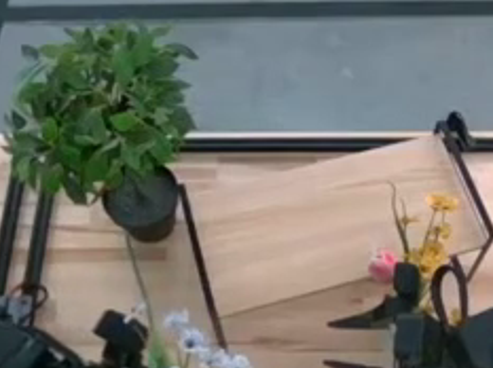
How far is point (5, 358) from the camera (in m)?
0.737
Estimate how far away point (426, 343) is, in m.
0.680
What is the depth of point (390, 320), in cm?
76.9
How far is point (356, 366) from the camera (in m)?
0.748
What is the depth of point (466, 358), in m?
0.716
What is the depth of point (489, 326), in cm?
64.5
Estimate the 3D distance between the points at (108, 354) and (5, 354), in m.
0.187
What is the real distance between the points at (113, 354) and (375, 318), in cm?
36.4
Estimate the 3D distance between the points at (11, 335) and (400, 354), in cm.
42.3
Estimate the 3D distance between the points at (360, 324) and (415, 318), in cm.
10.4
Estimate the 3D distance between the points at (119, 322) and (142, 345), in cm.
4.4
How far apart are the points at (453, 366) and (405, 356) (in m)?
0.066
